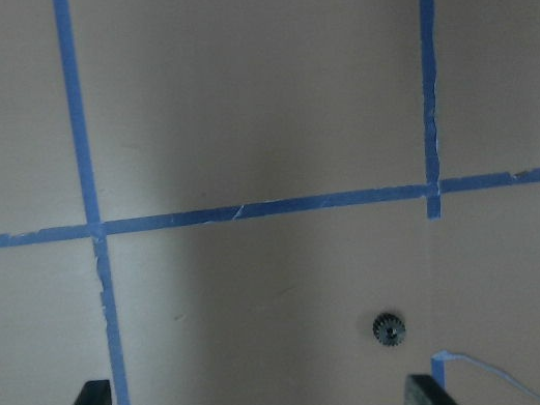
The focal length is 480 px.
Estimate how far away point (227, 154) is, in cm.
33.7
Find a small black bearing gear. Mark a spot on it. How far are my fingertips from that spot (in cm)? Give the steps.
Where the fingertips would meet: at (254, 387), depth ≈ 16.0 cm
Small black bearing gear: at (388, 326), depth ≈ 35.7 cm
Ahead = object depth - fingertip depth = 35.7 - 16.0 = 19.7 cm
Right of the fingertips ≈ 11.4 cm
Down from the fingertips ≈ 2.6 cm
Total distance = √(ahead² + right² + down²) = √(19.7² + 11.4² + 2.6²) = 22.9 cm
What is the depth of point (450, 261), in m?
0.351
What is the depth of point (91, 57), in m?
0.326
